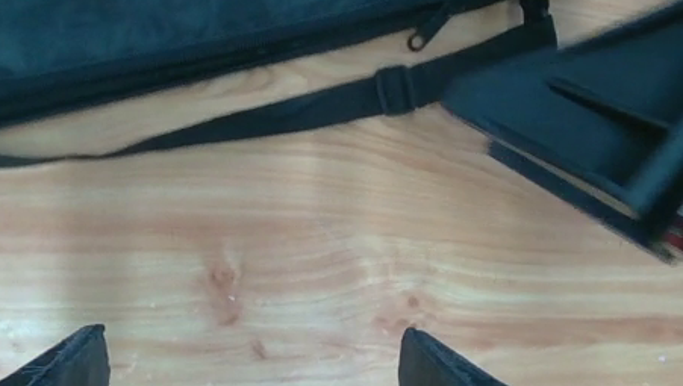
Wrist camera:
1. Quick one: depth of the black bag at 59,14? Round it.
27 centimeters
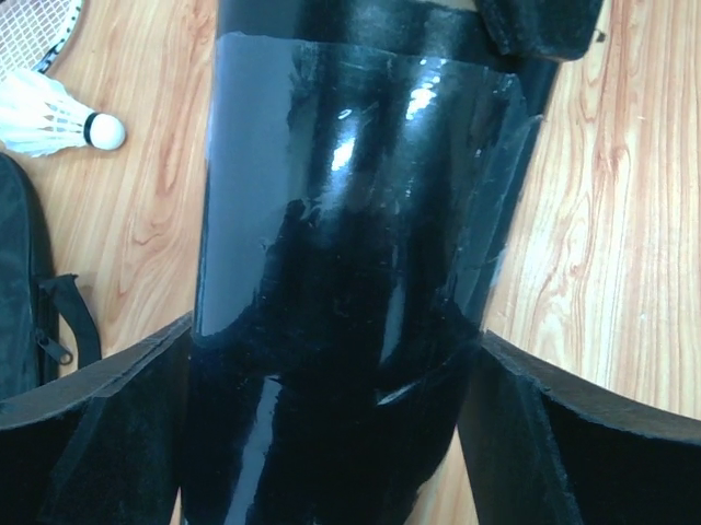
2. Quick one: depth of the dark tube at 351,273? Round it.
8 centimeters
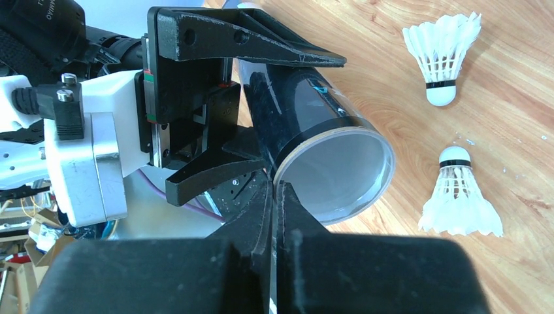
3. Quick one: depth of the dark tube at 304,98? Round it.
16 centimeters
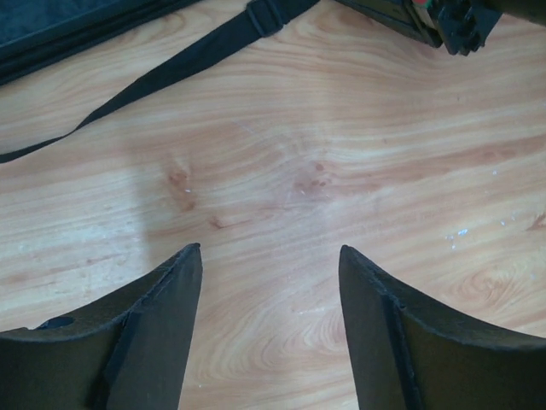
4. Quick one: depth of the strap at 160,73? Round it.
22 centimeters
